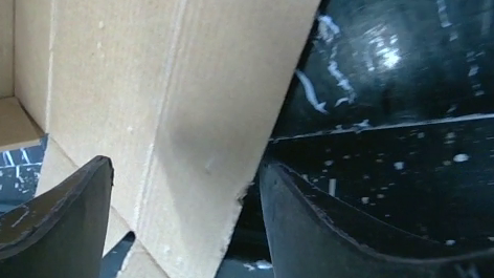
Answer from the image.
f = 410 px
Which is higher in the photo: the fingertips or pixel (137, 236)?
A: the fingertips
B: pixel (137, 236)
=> A
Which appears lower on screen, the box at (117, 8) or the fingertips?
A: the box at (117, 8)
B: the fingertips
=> B
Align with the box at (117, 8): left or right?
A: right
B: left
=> B
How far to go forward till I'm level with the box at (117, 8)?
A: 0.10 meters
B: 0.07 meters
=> B
